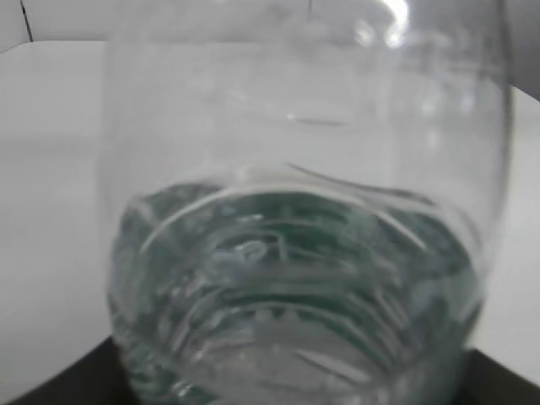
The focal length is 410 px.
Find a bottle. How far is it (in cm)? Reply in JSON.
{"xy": [305, 160], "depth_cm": 30.8}
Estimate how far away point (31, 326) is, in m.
0.18
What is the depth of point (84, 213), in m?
0.25
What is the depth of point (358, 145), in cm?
33.1
